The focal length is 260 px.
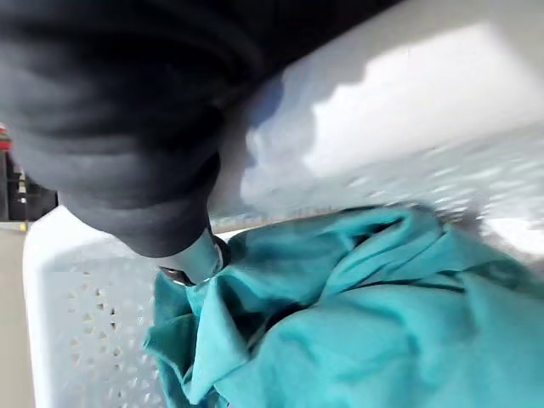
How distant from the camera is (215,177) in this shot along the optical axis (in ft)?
0.234

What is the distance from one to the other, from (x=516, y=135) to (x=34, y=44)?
0.310 ft

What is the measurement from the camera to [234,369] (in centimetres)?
11.9

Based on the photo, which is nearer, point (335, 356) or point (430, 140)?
point (430, 140)

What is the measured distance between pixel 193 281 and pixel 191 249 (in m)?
0.024

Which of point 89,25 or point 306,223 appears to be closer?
point 89,25

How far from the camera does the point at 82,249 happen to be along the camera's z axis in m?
0.133

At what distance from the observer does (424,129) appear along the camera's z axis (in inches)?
2.40

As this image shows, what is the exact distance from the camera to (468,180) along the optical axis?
94 millimetres

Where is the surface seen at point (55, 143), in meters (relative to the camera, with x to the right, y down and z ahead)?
(-0.038, -0.013, 0.047)

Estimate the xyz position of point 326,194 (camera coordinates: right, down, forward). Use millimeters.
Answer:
(23, -7, 94)

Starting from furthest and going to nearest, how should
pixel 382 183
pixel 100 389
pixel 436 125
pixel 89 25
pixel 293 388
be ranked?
pixel 100 389 → pixel 293 388 → pixel 382 183 → pixel 436 125 → pixel 89 25

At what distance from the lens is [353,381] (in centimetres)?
10.6

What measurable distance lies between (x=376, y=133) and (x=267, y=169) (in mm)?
32

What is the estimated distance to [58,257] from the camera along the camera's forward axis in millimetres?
136

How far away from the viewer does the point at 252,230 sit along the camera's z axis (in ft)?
0.407

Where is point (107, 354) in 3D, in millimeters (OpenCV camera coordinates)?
(-104, 94, 170)

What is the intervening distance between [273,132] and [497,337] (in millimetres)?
125

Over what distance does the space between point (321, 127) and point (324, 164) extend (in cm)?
1.0

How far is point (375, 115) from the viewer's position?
2.45 inches

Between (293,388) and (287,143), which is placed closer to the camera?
(287,143)

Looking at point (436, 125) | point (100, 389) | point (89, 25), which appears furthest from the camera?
point (100, 389)

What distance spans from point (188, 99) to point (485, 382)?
0.484 feet
